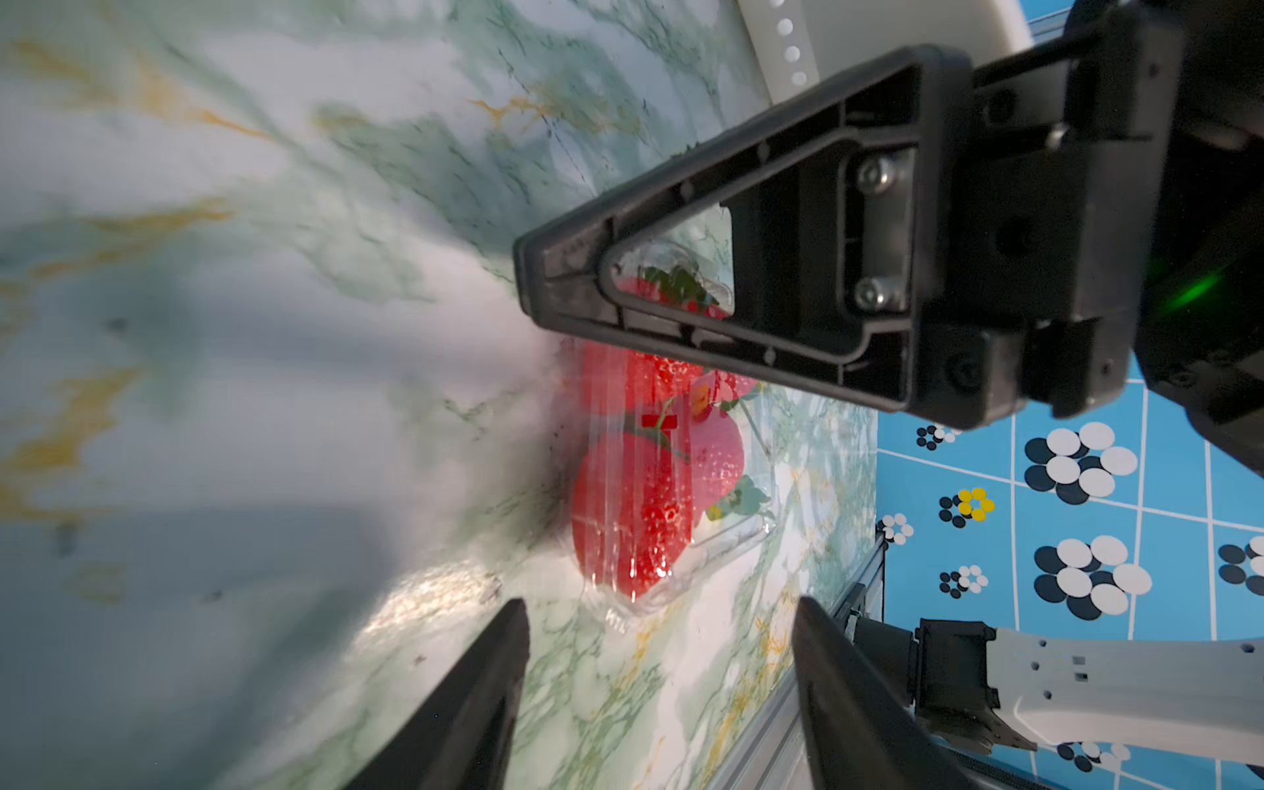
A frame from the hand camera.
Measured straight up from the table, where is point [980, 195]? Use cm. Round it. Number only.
11

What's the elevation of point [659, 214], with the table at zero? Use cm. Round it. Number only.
6

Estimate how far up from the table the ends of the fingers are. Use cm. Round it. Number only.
5

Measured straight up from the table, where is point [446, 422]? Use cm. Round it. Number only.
0

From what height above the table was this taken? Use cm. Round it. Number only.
10

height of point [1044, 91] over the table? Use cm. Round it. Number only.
12

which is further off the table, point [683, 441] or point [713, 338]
point [713, 338]

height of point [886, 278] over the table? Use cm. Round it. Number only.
9

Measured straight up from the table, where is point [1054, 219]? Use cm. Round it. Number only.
12

